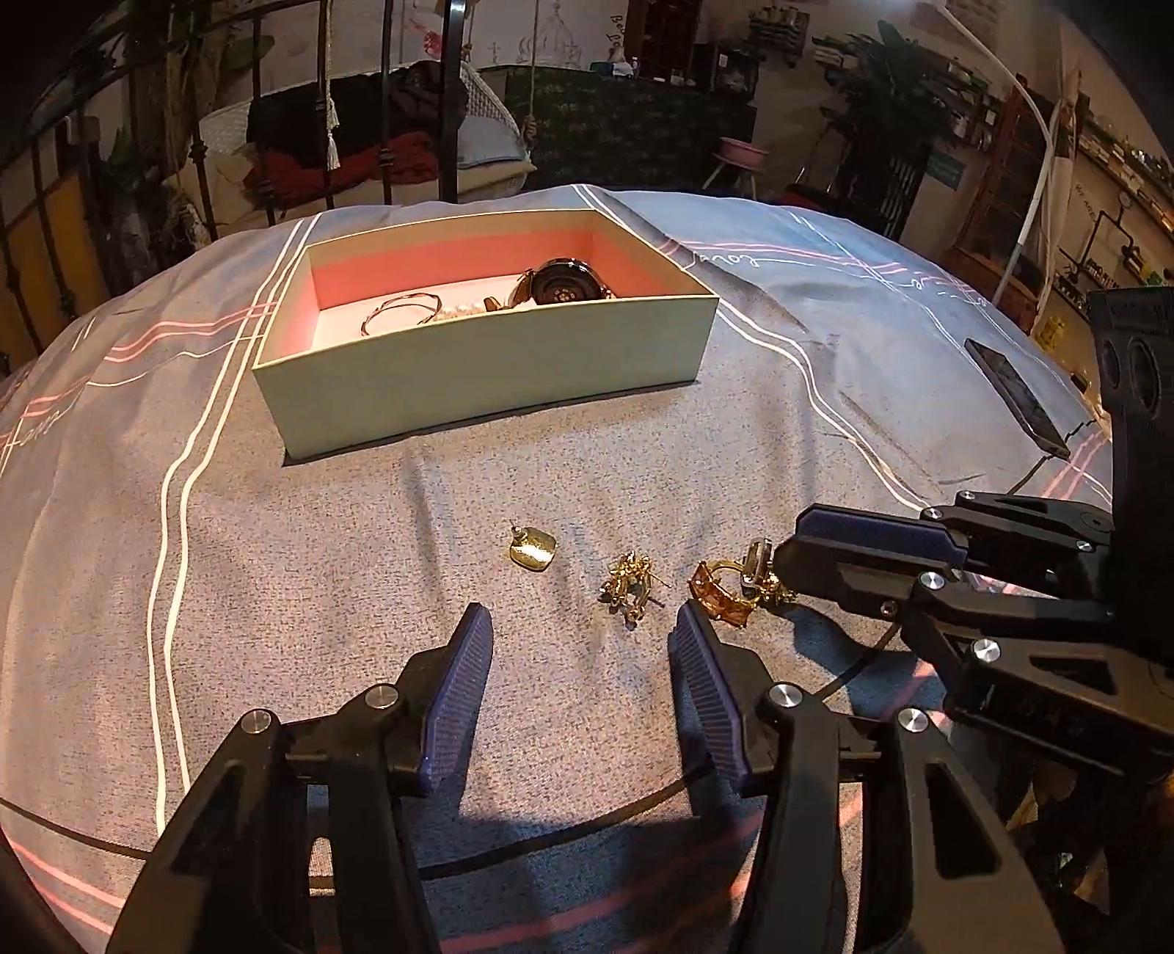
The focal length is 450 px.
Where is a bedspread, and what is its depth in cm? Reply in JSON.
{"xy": [734, 456], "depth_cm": 18.0}
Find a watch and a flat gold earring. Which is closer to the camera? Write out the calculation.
Watch: pixel (561, 282), depth ≈ 22.4 cm
Flat gold earring: pixel (534, 547), depth ≈ 14.3 cm
Compare the depths: 14.3 < 22.4
Closer to the camera: flat gold earring
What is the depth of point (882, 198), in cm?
180.6
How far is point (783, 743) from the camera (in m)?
0.065
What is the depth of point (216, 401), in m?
0.176
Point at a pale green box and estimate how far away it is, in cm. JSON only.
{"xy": [483, 368], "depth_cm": 16.8}
